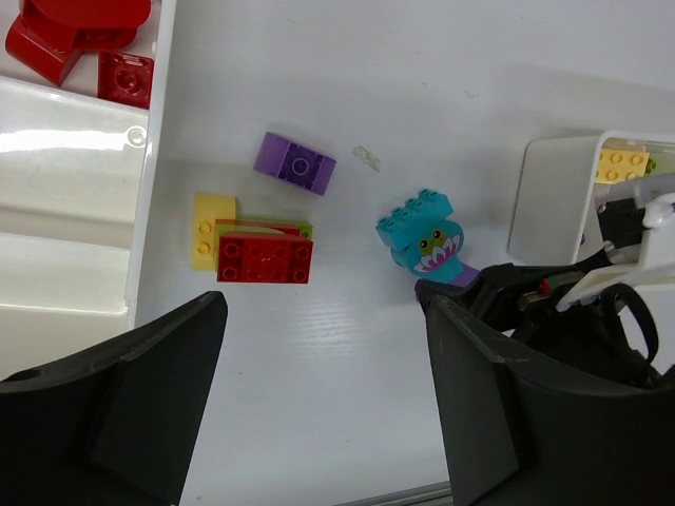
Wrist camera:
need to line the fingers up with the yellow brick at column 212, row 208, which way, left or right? left
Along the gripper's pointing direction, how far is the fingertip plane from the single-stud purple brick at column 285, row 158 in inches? 7.2
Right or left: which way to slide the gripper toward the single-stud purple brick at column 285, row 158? left
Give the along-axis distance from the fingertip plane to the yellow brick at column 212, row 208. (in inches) 5.9
